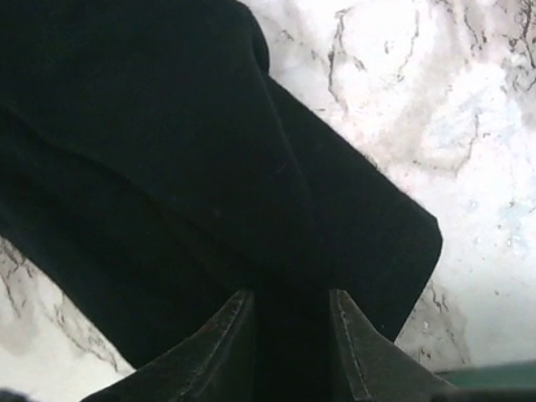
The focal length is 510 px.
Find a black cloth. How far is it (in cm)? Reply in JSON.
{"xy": [83, 91], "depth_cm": 14.9}
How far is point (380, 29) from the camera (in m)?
0.174
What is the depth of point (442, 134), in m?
0.187
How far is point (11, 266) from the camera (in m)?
0.185
